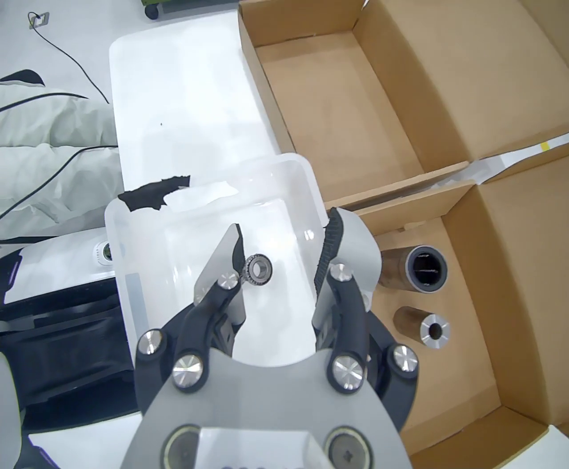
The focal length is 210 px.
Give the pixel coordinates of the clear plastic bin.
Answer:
[295,159]

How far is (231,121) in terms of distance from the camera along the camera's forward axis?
318 millimetres

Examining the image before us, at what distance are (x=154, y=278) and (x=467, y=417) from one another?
457 mm

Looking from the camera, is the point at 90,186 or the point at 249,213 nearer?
the point at 249,213

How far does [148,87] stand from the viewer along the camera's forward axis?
0.322 metres

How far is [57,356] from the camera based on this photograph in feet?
1.462

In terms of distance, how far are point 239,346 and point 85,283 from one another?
0.453 m

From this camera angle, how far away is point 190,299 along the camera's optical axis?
266mm

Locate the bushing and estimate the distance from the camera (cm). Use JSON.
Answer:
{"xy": [422, 326], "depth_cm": 22.3}

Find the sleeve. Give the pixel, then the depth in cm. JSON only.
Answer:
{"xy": [411, 271], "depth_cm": 21.5}

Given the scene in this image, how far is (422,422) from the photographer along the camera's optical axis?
244 mm

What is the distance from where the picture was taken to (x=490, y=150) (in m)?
0.245

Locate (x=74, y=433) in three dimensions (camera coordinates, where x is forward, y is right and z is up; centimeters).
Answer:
(38.9, -44.5, -45.9)

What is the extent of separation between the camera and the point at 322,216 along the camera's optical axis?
196 millimetres

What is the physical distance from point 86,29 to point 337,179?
1.657 meters

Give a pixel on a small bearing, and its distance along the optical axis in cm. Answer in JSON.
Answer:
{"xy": [258, 268], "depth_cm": 27.0}

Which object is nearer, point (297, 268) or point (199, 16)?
point (297, 268)

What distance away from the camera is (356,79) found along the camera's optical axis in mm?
337

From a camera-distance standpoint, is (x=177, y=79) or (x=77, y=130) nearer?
(x=177, y=79)

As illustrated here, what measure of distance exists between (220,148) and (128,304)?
22.8cm

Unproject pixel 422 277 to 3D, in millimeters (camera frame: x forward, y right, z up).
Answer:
(232, 162, -61)
